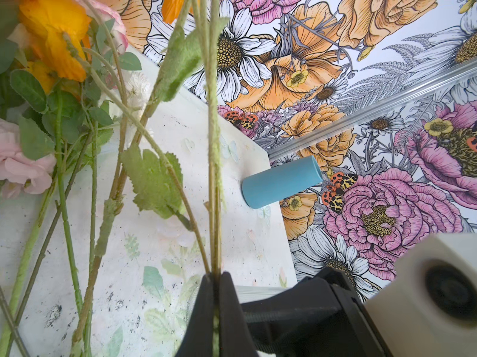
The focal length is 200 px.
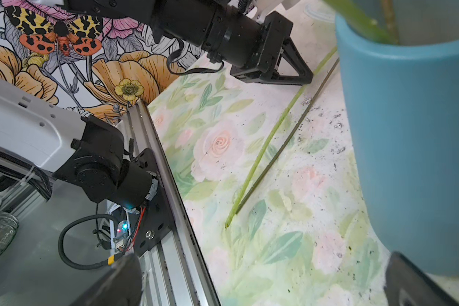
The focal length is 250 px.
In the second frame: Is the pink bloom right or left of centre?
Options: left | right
right
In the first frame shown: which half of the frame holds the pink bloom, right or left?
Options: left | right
right
